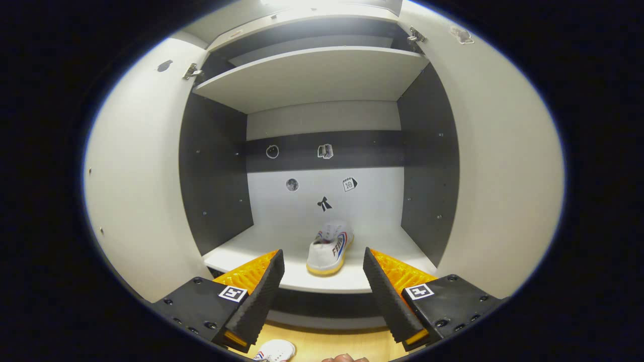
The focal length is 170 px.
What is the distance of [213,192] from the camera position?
317 mm

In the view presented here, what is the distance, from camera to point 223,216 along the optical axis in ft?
1.14

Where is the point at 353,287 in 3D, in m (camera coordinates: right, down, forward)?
(0.050, 0.185, 0.203)

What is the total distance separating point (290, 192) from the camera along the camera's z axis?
0.46m

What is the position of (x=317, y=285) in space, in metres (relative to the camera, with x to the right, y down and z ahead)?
(-0.008, 0.185, 0.213)

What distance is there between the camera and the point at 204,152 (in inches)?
11.16

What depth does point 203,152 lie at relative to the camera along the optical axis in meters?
0.28

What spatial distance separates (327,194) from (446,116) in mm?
362

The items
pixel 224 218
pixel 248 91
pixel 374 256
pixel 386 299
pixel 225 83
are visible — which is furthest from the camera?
pixel 224 218

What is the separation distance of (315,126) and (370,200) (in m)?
0.28

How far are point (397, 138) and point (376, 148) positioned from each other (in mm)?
74

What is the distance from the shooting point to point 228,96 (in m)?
0.29

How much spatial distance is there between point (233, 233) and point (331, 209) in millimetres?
291

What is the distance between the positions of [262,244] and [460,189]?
42.9cm

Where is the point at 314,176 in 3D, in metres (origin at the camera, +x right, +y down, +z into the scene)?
(-0.022, -0.027, 0.445)

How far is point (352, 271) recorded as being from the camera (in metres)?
0.25

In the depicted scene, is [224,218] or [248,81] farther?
[224,218]

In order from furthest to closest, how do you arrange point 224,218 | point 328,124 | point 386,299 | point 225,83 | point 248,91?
point 328,124 > point 224,218 > point 248,91 > point 225,83 > point 386,299

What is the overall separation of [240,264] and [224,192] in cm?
21.1

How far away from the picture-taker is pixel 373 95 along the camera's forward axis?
360mm

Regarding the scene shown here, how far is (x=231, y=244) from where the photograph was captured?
337 millimetres

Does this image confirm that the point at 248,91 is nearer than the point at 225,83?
No

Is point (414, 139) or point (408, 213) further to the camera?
point (408, 213)
